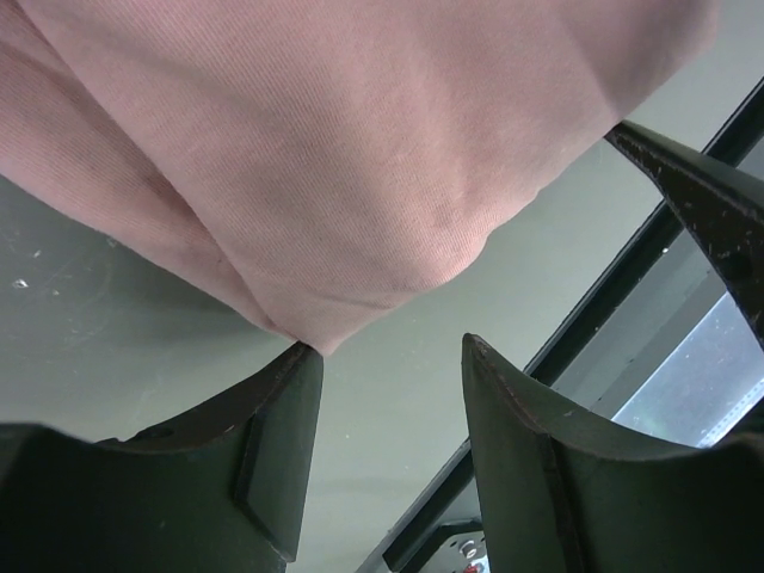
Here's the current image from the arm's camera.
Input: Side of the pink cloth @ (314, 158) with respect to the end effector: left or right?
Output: left
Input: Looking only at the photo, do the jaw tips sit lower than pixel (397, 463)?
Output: no
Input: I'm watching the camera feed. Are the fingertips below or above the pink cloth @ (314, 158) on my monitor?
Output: below
